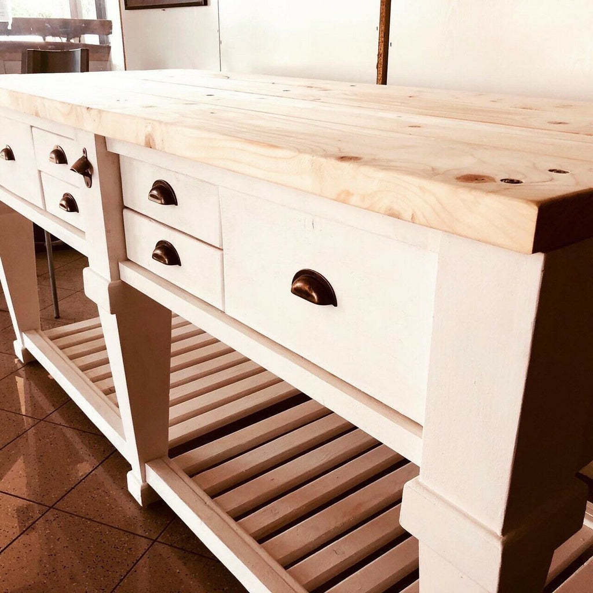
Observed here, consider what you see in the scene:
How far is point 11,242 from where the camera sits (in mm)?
1829

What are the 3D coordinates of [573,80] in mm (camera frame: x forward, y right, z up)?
(1123, 521, 407)

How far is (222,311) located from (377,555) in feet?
2.22

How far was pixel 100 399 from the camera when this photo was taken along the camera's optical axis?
5.27 ft

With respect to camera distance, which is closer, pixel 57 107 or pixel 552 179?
pixel 552 179

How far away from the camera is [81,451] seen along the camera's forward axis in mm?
1559

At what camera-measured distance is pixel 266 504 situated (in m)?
1.31

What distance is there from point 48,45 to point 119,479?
2940mm

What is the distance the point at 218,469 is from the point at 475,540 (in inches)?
36.6

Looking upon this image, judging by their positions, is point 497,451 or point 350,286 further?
point 350,286

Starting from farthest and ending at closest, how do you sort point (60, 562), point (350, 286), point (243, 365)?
point (243, 365), point (60, 562), point (350, 286)

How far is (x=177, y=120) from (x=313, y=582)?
2.72 feet

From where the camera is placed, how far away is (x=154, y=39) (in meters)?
2.21

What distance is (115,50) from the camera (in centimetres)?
330

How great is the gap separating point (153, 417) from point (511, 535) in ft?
3.10

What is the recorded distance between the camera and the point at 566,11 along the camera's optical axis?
1.09 m

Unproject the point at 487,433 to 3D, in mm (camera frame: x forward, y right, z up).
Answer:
(496, 159, -114)

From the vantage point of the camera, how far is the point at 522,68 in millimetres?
1188

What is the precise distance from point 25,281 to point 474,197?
1.79 metres

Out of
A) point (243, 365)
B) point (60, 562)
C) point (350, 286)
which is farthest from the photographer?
point (243, 365)

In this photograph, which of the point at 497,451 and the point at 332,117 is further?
the point at 332,117

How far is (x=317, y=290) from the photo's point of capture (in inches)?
25.2

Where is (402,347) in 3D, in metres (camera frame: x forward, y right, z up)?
(0.58, 0.10, -0.05)
